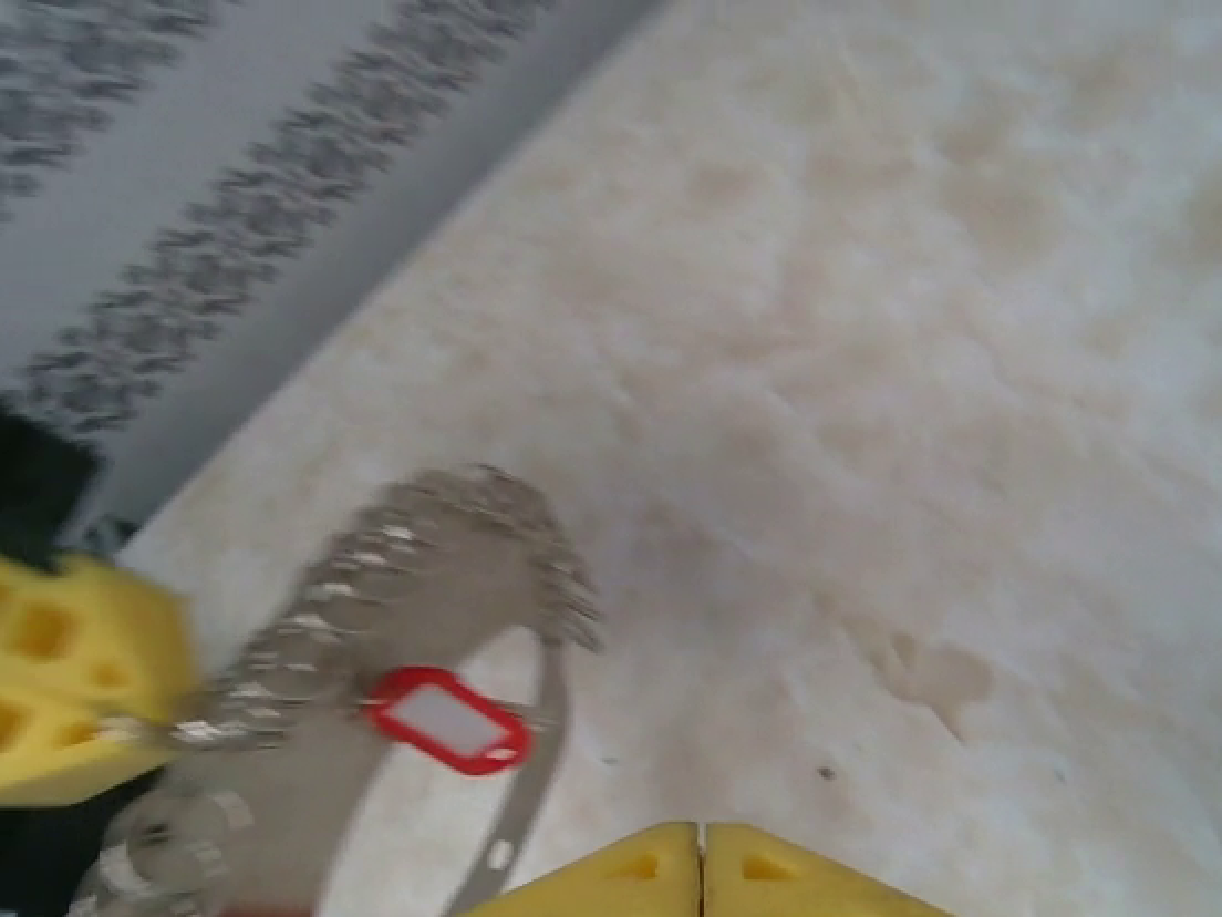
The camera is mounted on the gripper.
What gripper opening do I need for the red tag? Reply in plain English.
About 0.8 inches.

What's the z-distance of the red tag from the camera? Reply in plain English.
It's roughly 8.5 inches from the lens.

